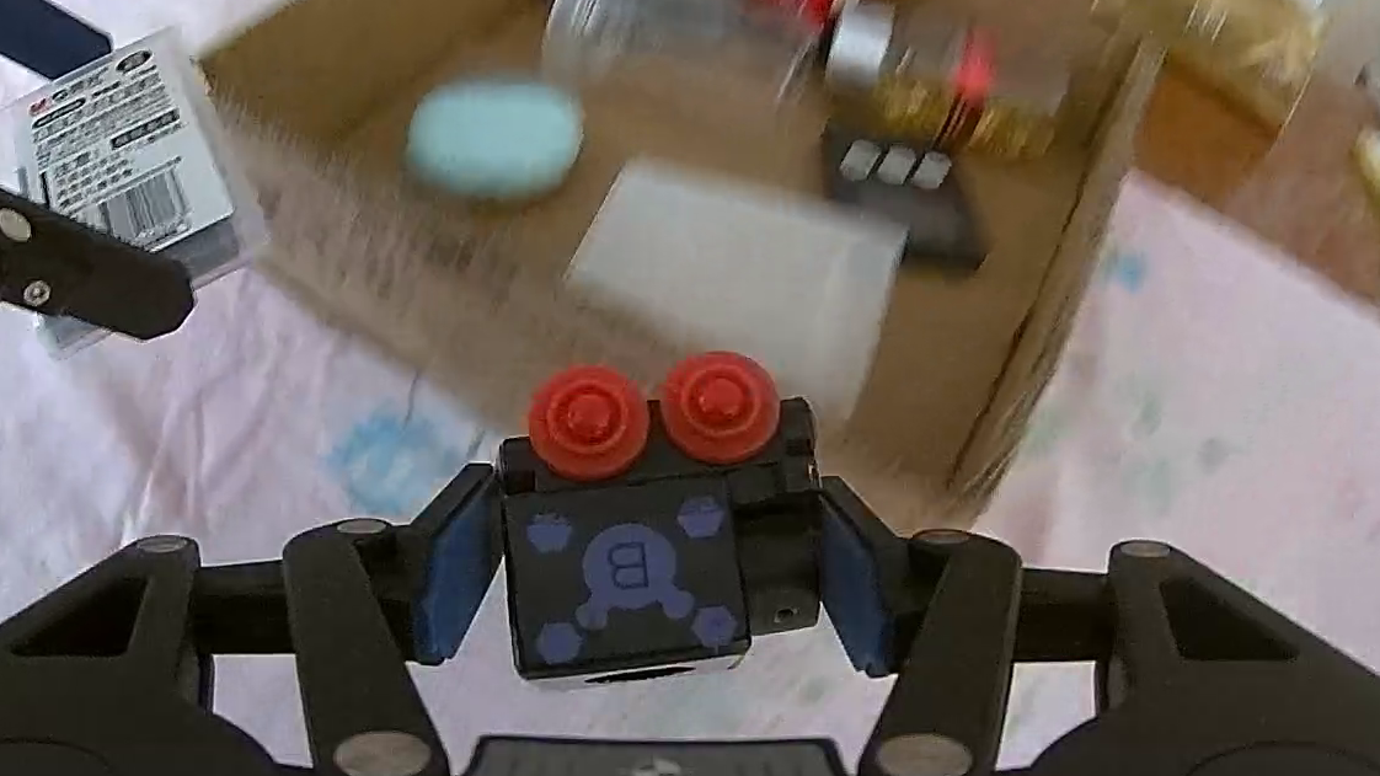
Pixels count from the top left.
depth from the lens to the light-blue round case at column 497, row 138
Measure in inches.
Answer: It's about 11.5 in away.
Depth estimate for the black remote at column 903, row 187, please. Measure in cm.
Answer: It's 30.7 cm away.
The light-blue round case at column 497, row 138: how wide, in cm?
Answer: Roughly 5.8 cm.
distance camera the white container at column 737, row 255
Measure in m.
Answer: 0.239 m from the camera.
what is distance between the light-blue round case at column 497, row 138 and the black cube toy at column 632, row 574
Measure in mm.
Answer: Estimated: 199 mm.
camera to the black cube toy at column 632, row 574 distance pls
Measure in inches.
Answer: 4.7 in.
